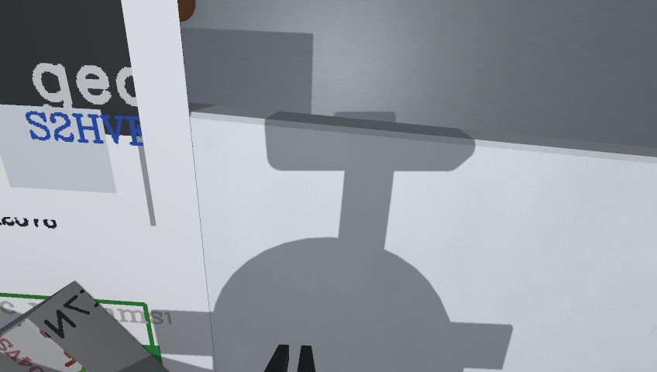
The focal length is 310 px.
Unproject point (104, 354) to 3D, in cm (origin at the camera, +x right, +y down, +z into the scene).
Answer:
(-9.6, 7.2, 13.4)

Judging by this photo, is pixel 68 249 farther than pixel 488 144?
Yes

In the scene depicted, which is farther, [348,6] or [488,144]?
[348,6]

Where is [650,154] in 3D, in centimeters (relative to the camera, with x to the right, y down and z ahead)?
(12.1, -1.2, 11.8)

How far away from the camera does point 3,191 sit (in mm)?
127

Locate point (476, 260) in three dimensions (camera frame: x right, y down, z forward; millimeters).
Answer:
(61, 31, 128)

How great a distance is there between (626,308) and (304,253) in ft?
0.454

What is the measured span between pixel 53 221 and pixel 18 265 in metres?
0.032

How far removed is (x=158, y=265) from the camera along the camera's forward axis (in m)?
0.135

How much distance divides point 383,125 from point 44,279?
164 millimetres

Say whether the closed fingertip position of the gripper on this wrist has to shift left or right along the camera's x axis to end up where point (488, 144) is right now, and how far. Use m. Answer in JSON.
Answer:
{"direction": "right", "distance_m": 0.067}

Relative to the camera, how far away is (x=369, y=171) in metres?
0.118

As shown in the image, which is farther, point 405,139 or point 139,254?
point 139,254

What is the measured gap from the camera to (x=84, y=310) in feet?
0.448

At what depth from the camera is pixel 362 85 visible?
78.9 centimetres

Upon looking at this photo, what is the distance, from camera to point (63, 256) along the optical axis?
0.136m

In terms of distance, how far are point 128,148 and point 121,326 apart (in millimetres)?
87

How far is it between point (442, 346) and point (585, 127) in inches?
36.10

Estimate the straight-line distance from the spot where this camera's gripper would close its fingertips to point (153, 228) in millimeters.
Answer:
81

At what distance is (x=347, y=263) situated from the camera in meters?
0.131

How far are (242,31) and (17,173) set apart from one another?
739mm

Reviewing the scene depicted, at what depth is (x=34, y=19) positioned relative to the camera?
0.343 ft

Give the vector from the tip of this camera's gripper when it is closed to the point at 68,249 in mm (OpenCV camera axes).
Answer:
(-102, -19, 48)

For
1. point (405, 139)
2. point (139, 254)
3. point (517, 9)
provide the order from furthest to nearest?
1. point (517, 9)
2. point (139, 254)
3. point (405, 139)

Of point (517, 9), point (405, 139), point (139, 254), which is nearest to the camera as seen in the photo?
point (405, 139)

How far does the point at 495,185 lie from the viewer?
117 millimetres
